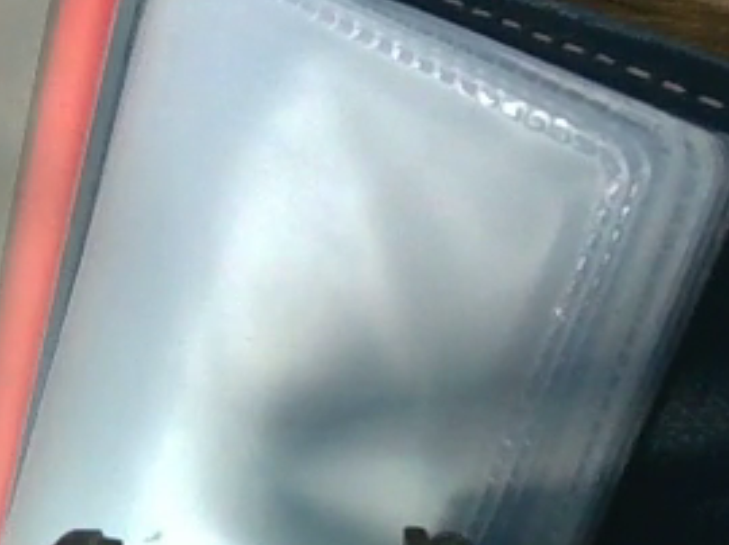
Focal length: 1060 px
point (703, 424) distance from viewpoint (cm)	8.8
depth at point (355, 192) (cm)	9.3
point (517, 33) distance to camera (cm)	9.3
